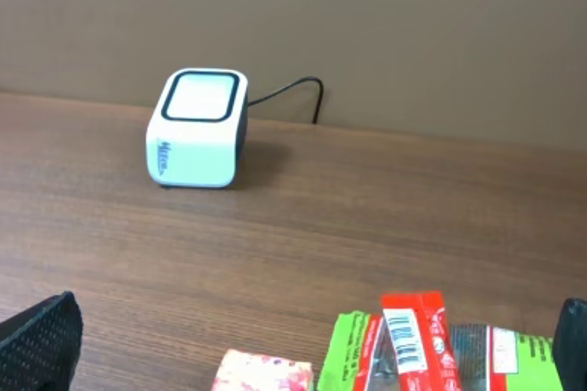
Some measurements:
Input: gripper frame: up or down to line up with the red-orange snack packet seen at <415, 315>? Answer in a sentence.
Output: It's down in the gripper's frame.
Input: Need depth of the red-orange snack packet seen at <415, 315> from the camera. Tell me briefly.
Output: 25.9 cm.
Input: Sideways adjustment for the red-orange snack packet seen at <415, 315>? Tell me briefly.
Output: 5.1 cm right, roughly.
